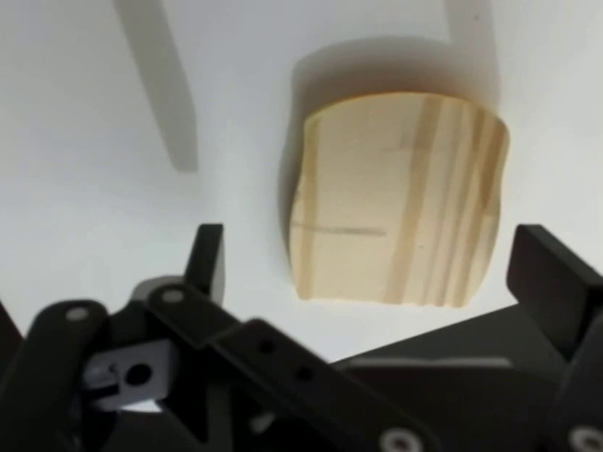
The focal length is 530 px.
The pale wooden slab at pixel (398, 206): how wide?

2.5 inches.

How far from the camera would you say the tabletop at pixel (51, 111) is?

6.2 inches.

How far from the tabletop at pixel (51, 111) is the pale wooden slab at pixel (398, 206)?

4.3 inches.

